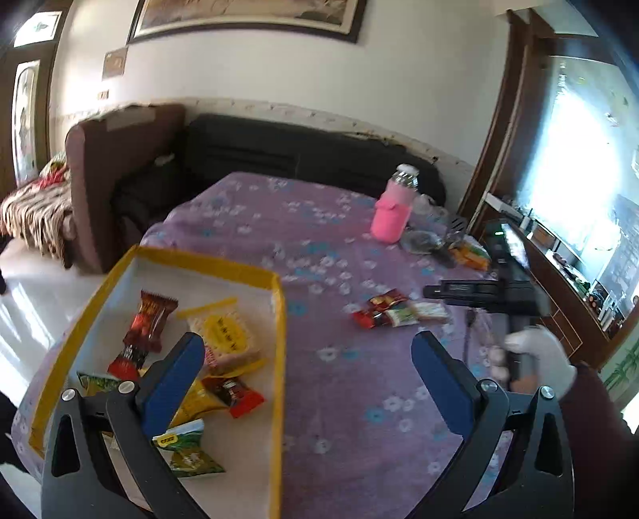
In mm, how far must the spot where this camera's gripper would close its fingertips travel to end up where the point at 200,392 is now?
134

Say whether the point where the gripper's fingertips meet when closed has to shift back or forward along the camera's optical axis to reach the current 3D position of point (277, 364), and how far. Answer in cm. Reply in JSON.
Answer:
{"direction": "forward", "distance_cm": 10.5}

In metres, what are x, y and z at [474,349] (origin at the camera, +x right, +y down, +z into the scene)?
(0.287, 0.151, 0.334)

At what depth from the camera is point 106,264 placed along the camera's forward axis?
1.087m

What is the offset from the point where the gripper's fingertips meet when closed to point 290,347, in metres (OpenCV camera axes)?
(-0.021, 0.068, 0.153)

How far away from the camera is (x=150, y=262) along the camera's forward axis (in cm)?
29.5

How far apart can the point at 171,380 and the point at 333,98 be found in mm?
1789

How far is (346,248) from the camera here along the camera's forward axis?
1.562 feet

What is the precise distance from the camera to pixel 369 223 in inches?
24.34

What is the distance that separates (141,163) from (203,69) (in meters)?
0.859

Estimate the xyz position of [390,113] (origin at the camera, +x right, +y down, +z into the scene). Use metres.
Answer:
(0.585, -1.051, 1.440)

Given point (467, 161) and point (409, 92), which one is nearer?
point (409, 92)

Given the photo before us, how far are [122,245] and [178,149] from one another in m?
0.743

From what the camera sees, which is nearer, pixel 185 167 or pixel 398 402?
pixel 398 402

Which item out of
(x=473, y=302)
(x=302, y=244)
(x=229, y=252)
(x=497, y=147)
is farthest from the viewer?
(x=497, y=147)

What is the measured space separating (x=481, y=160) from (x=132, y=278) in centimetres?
195.3

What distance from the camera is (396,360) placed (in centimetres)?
29.7

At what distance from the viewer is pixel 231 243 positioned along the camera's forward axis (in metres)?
0.386

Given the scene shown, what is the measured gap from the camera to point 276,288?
12.12 inches

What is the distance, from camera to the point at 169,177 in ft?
4.021

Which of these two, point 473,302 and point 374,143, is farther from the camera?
point 374,143

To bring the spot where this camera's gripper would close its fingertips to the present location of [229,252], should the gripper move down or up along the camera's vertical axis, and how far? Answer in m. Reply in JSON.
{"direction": "up", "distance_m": 0.050}

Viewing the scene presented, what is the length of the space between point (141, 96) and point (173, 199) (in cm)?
119.6

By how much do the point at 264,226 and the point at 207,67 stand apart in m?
1.664

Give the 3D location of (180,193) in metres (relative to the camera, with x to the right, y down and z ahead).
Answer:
(-0.744, -0.406, 1.266)

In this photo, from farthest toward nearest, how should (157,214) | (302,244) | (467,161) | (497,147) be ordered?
(467,161) → (497,147) → (157,214) → (302,244)

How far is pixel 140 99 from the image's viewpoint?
1.334m
